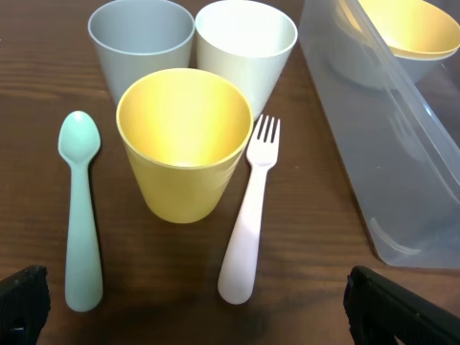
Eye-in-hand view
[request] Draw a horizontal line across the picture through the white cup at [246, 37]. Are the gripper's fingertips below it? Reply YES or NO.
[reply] YES
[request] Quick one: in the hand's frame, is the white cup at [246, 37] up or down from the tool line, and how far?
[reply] up 0.060 metres
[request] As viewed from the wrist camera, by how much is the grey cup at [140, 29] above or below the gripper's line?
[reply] up 0.067 metres
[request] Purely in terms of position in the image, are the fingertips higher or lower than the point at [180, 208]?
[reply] lower
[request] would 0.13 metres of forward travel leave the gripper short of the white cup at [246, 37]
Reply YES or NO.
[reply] YES
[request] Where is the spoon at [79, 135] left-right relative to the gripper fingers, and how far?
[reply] left 0.091 metres
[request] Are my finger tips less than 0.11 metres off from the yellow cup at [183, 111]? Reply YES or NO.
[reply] NO
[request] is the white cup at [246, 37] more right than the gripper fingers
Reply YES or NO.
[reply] YES
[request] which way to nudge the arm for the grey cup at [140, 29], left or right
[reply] left
